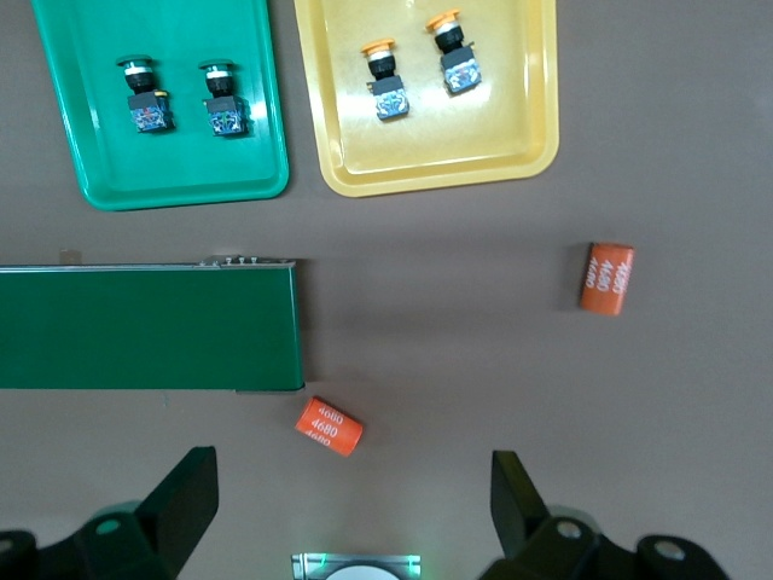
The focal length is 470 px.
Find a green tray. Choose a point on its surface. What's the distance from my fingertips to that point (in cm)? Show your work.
Where the fingertips would meet: pixel (358, 462), depth ≈ 16.4 cm
Green tray: pixel (184, 166), depth ≈ 56.2 cm
Ahead = object depth - fingertip depth = 56.2 - 16.4 = 39.8 cm
Right of the fingertips ≈ -23.7 cm
Down from the fingertips ≈ -21.2 cm
Distance = sqrt(ahead^2 + right^2 + down^2) = sqrt(39.8^2 + (-23.7)^2 + (-21.2)^2) = 50.9 cm
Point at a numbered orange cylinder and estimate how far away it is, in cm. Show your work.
Pixel: (323, 423)
Opposite edges: (303, 412), (356, 443)
Apparent span = sqrt((356 - 303)^2 + (443 - 412)^2) = 61 px
Actual span ≈ 8.2 cm
Depth = focal length * actual span / apparent span = 470 * 8.2 / 61 = 63.2 cm
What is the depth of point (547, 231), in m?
0.56
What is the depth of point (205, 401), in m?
0.65
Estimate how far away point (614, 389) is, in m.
0.61
